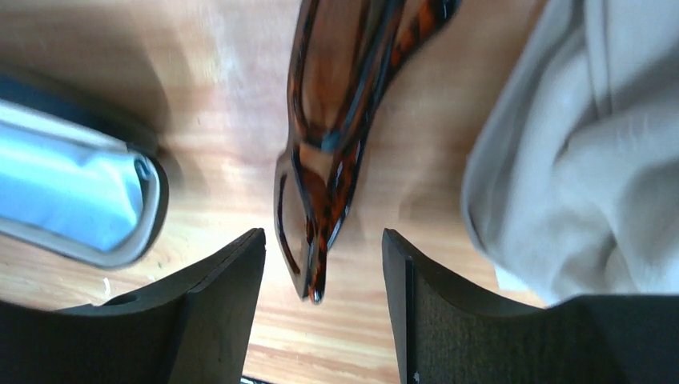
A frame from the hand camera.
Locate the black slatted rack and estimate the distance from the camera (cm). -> not in this picture
